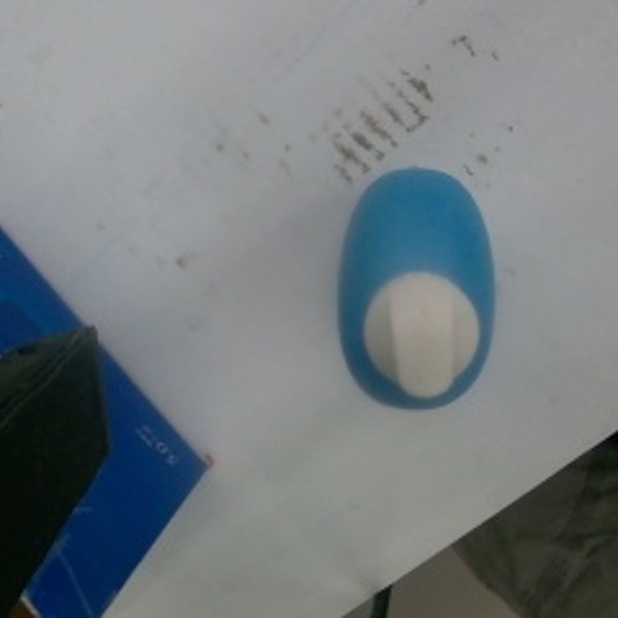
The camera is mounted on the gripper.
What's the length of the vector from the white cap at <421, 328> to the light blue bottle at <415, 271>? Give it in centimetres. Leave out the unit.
2
